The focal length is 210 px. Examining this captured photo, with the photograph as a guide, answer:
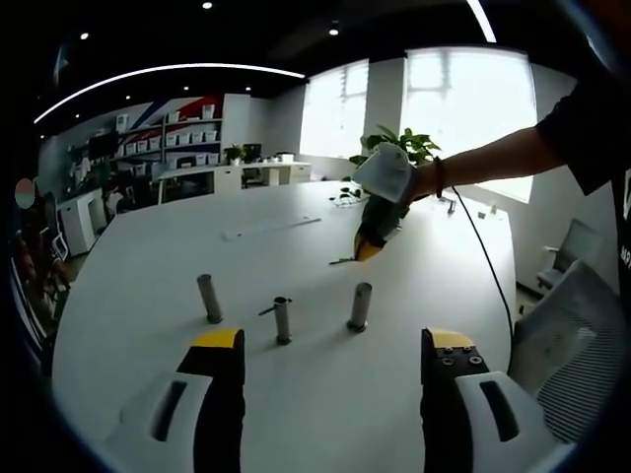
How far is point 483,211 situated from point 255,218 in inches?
55.14

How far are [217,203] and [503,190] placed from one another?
247.1 cm

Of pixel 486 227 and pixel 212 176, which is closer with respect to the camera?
pixel 486 227

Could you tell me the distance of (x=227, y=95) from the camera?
4.008 m

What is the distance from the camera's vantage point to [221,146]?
442.1cm

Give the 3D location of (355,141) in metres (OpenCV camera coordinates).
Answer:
(0.446, -1.602, 3.112)

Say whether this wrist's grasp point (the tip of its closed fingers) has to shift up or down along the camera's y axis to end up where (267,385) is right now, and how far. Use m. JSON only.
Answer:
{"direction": "down", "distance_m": 0.086}

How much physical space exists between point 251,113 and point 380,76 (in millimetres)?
3812

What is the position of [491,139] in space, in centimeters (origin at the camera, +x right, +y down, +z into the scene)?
(172.8, -106.2, 150.3)

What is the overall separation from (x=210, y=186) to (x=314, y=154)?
2.144 m

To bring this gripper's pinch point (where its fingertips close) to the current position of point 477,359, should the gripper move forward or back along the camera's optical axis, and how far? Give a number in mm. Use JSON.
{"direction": "back", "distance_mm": 53}

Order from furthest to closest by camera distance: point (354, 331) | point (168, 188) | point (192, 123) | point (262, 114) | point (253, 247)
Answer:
point (262, 114) > point (192, 123) > point (168, 188) > point (253, 247) > point (354, 331)

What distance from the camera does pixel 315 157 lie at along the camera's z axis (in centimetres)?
392.1

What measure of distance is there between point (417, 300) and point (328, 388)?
208 mm

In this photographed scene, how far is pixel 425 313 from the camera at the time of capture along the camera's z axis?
10.92 inches

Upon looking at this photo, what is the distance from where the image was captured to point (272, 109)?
4.841 m

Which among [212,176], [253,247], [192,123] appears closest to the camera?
[253,247]

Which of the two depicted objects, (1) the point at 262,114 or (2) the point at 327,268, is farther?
(1) the point at 262,114

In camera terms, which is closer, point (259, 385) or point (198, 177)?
point (259, 385)

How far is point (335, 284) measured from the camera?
0.340 meters

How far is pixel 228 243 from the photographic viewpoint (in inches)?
17.36

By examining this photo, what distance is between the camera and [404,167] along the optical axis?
0.251m

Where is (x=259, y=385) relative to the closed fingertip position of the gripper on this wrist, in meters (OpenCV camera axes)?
(-0.071, 0.086, 0.046)

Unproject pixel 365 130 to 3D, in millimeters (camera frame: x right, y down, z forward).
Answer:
(560, -1644, 2801)

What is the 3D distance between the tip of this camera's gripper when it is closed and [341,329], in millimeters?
144

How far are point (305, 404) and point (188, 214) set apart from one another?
709 millimetres

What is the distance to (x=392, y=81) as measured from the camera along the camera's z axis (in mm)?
2193
